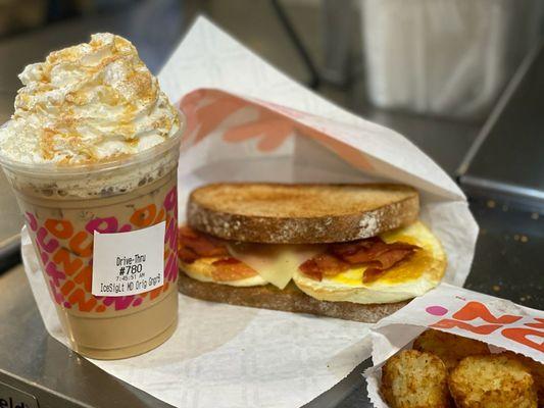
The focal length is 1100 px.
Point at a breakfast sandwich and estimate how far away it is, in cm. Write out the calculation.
Location: (309, 248)
Endpoints: (179, 242), (444, 254)
Span in pixels = √((444 − 179)² + (254 − 242)²) = 265 px
True span ≈ 14.1 cm
Distance from the camera = focal length × true span ÷ span in pixels = 1100 × 14.1 ÷ 265 = 58.5 cm
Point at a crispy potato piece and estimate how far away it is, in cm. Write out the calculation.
Location: (449, 347)
Endpoints: (413, 342), (488, 352)
Span in pixels = √((488 − 413)² + (352 − 342)²) = 76 px
True span ≈ 3.5 cm
Distance from the camera = focal length × true span ÷ span in pixels = 1100 × 3.5 ÷ 76 = 50.7 cm
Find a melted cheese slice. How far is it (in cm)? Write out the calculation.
Location: (275, 259)
Endpoints: (229, 251), (322, 250)
Span in pixels = √((322 − 229)² + (251 − 250)²) = 93 px
True span ≈ 4.9 cm
Distance from the camera = focal length × true span ÷ span in pixels = 1100 × 4.9 ÷ 93 = 58.0 cm
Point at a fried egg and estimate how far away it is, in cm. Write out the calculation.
Location: (391, 278)
Endpoints: (309, 295), (444, 254)
Span in pixels = √((444 − 309)² + (295 − 254)²) = 141 px
True span ≈ 7.2 cm
Distance from the camera = focal length × true span ÷ span in pixels = 1100 × 7.2 ÷ 141 = 56.2 cm
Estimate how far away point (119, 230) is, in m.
0.51
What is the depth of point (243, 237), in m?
0.59
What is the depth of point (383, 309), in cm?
55.6
